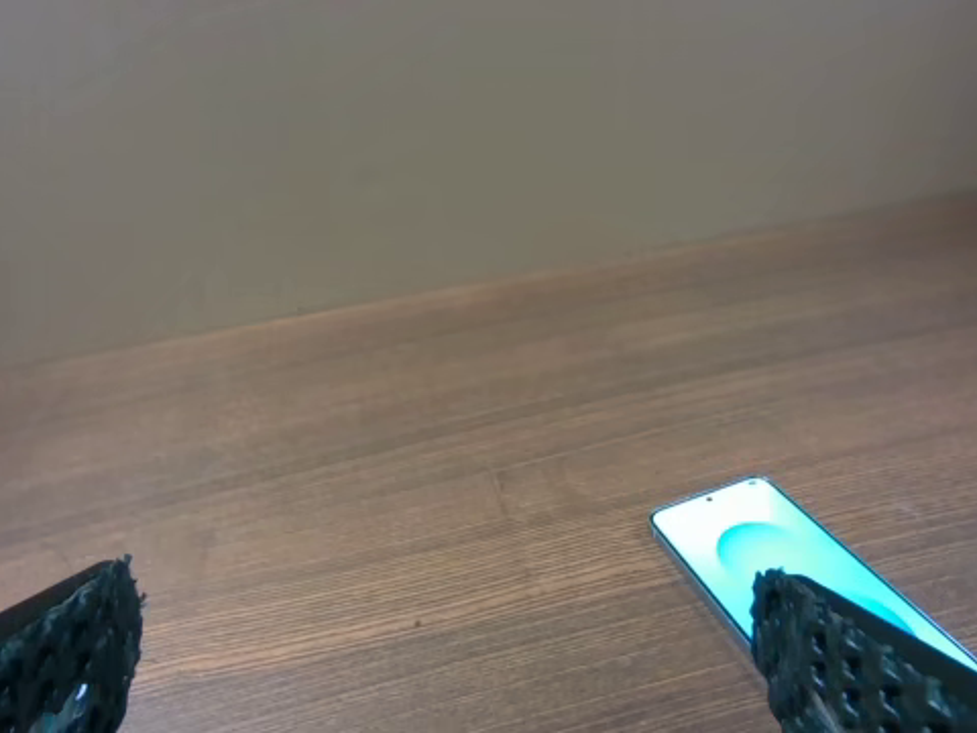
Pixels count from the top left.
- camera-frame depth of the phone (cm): 31.9
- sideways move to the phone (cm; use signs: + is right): 13.4
